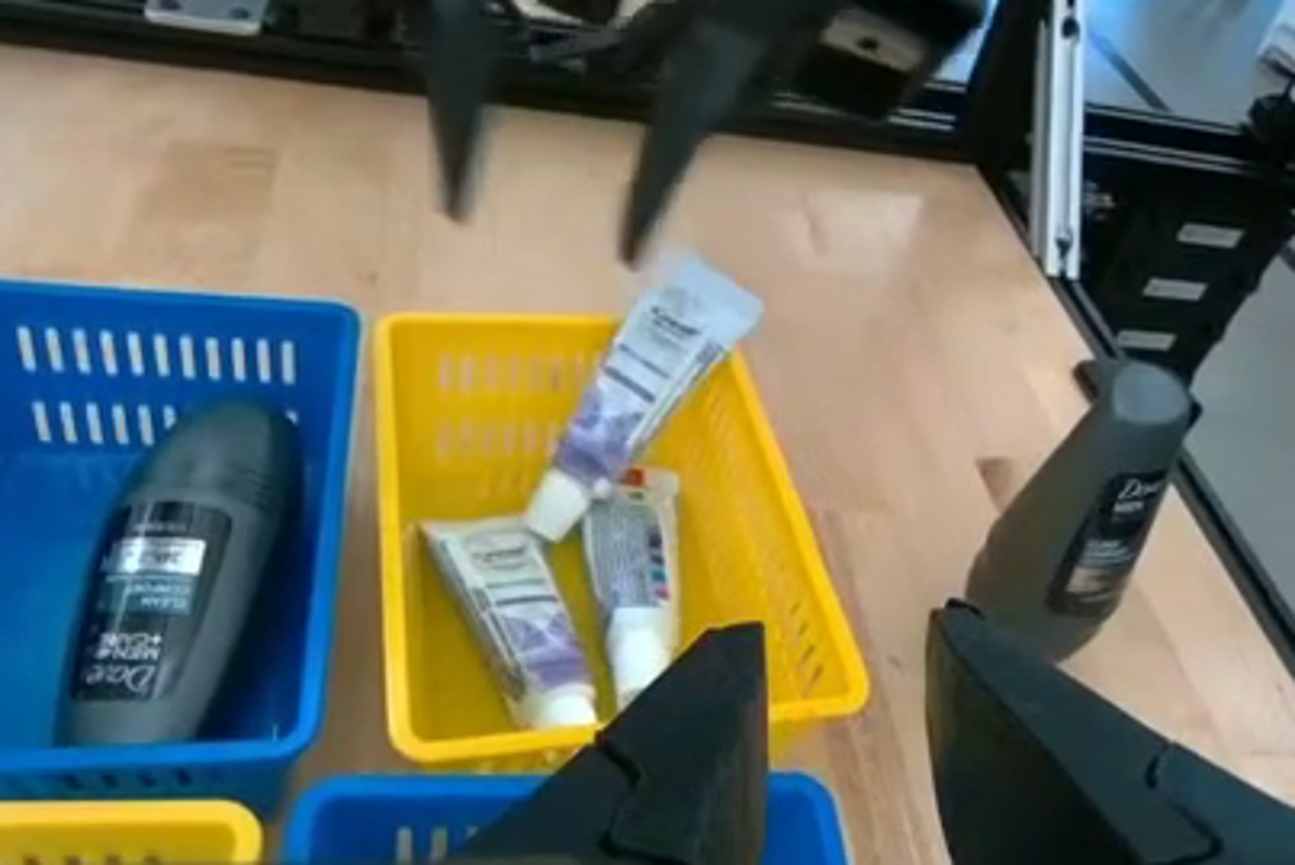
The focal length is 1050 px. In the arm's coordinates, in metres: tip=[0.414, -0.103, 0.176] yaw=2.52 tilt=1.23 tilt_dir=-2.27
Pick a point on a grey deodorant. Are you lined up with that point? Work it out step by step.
Grey deodorant: pixel (171, 567)
Spot straight below the gripper: below the image
Error right in the image ≈ -0.127 m
Error up in the image ≈ 0.108 m
Image right, in the arm's axes = (cos(yaw), sin(yaw)) = (cos(2.52), sin(2.52)) = (-0.813, 0.582)
Image up, in the arm's axes = (-sin(yaw), cos(yaw)) = (-0.582, -0.813)
Move = error right × image right + error up × image up = -0.127 × (-0.813, 0.582) + 0.108 × (-0.582, -0.813) = (0.040, -0.162) m
Target = tip + move = (0.414, -0.103) + (0.040, -0.162) = (0.454, -0.265) m
Length of the move = √(0.040² + (-0.162)²) = 0.167 m
Lined up (within 0.02 m)? 0.167 ≥ 0.02, so no
